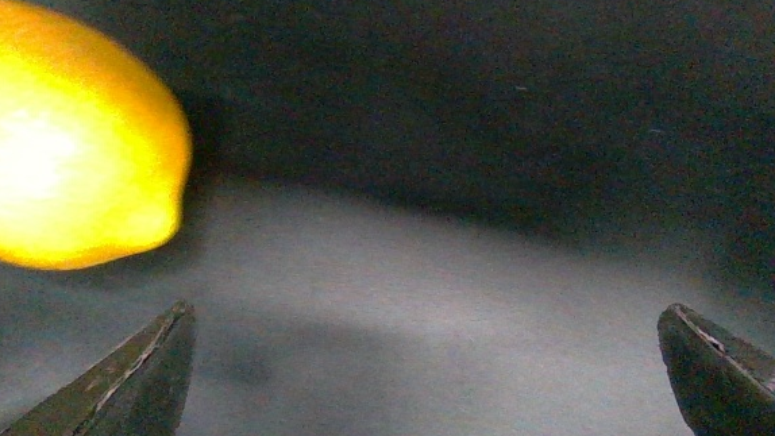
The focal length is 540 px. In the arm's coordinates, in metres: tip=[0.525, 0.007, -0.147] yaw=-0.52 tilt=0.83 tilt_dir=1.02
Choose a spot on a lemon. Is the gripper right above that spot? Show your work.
Lemon: at (56, 135)
Where the gripper would land: (392, 344)
Gap right in the image ~ -0.087 m
Gap up in the image ~ 0.046 m
Image right, in the arm's axes = (cos(yaw), sin(yaw)) = (cos(-0.52), sin(-0.52)) = (0.868, -0.497)
Image up, in the arm's axes = (-sin(yaw), cos(yaw)) = (0.497, 0.868)
Move = gap right * image right + gap up * image up = -0.087 * (0.868, -0.497) + 0.046 * (0.497, 0.868) = (-0.053, 0.083) m
Target = tip + move = (0.525, 0.007) + (-0.053, 0.083) = (0.472, 0.090) m
Distance to move = sqrt((-0.053)**2 + 0.083**2) = 0.098 m
Lined up (within 0.02 m)? 0.098 >= 0.02, so no
